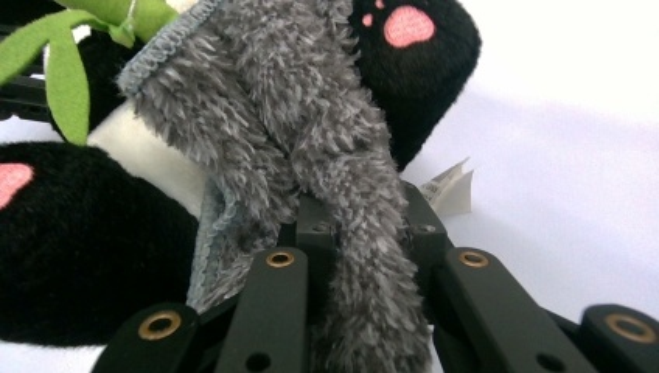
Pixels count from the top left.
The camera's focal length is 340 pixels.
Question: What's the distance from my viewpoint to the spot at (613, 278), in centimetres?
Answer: 13.3 centimetres

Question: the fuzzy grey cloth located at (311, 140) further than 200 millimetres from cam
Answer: no

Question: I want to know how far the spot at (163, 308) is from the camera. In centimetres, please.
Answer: 6.0 centimetres

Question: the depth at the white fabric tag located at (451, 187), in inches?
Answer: 6.7 inches

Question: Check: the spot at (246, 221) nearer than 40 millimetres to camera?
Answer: no

